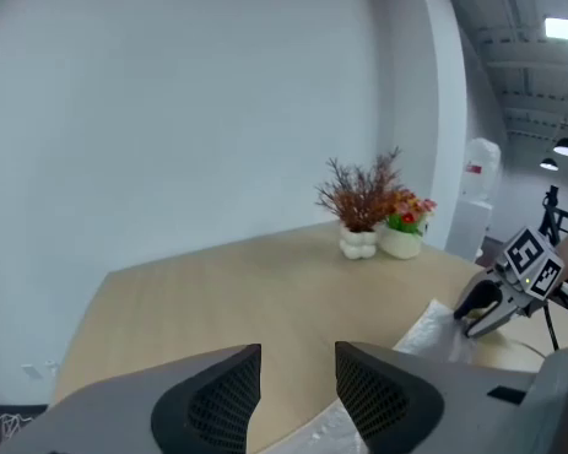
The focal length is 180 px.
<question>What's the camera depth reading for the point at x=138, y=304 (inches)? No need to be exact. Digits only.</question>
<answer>14</answer>
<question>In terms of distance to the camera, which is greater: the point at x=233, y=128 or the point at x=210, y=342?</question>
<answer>point at x=233, y=128</answer>
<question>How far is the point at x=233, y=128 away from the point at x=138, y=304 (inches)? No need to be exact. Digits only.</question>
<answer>24</answer>
